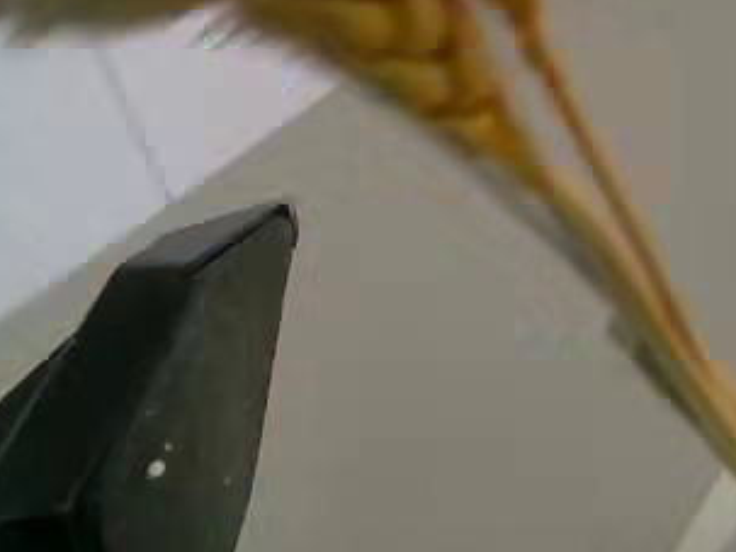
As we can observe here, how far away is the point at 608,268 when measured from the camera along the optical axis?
0.107m

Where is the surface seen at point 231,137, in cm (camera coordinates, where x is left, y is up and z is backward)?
(8.4, 8.8, -61.7)

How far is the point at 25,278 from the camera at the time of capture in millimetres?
548

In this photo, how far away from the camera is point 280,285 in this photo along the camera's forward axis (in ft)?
0.340

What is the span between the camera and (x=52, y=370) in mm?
75

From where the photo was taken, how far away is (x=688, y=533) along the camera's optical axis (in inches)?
12.18

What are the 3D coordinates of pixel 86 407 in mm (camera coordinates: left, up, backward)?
(19, -9, -70)

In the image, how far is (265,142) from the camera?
2.177 ft

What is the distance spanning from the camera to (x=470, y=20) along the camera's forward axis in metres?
0.087

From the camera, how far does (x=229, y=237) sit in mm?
91

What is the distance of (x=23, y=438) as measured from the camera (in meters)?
0.069

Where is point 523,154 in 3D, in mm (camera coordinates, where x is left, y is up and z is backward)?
(-15, 12, -94)
